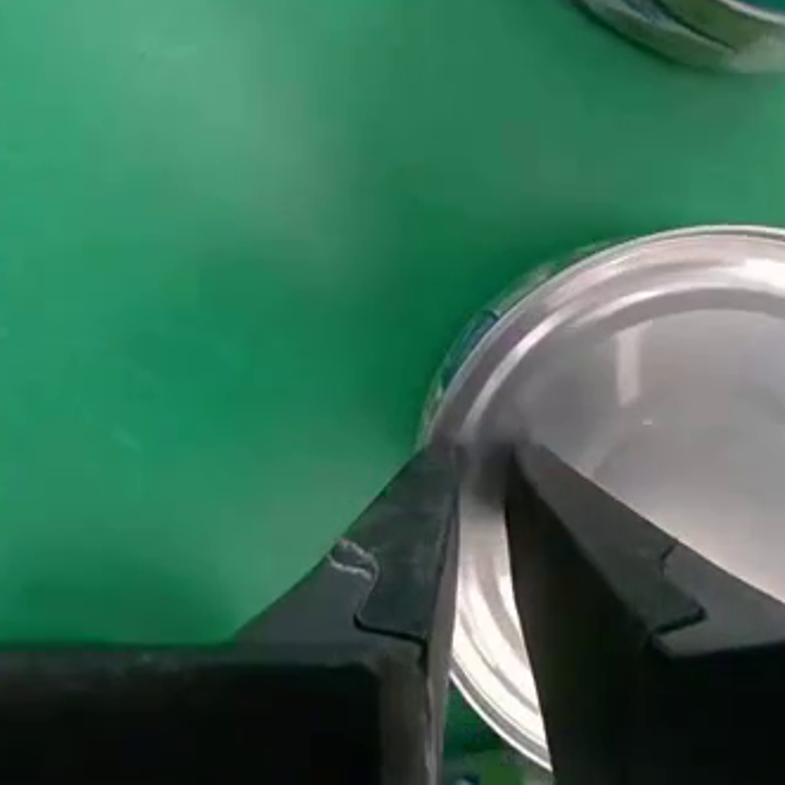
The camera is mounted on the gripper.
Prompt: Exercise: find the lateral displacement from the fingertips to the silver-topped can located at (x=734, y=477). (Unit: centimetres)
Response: 4.2 centimetres to the right

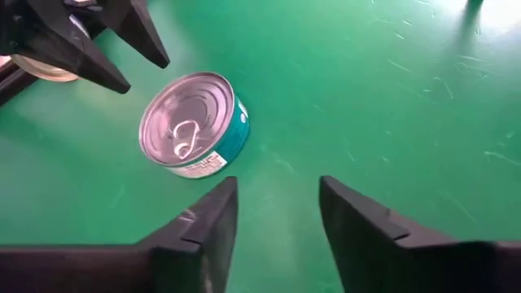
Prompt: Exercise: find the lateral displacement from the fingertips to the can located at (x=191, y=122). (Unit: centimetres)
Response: 6.2 centimetres to the left

